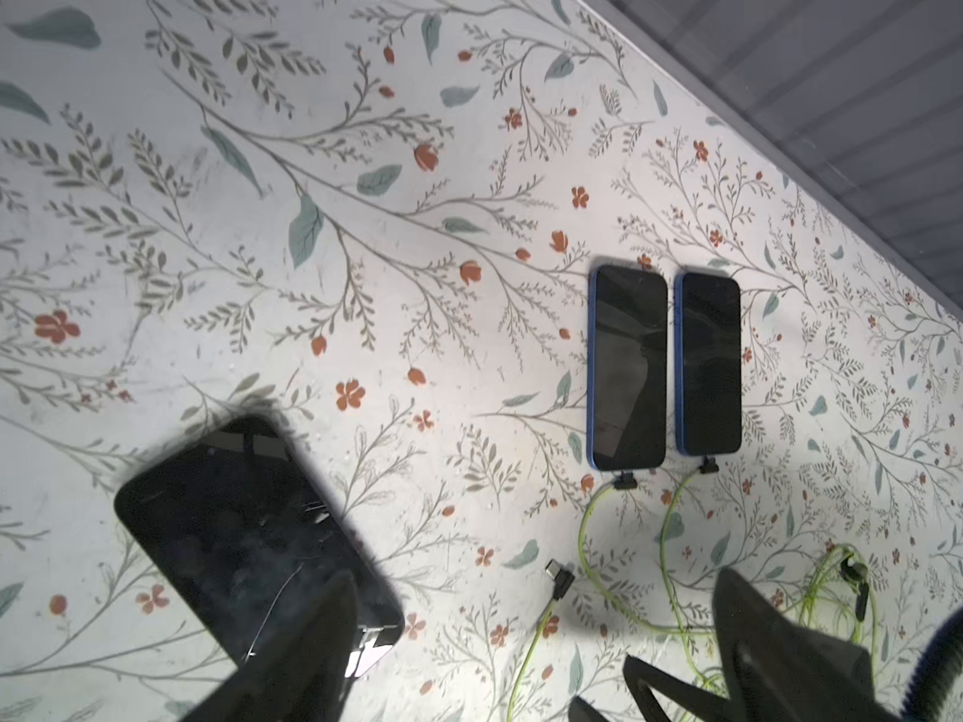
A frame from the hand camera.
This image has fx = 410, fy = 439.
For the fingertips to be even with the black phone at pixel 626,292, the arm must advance 24 cm.
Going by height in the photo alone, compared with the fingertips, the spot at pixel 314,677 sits lower.
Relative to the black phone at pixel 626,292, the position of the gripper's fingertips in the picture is lower.
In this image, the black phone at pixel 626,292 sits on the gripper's right.
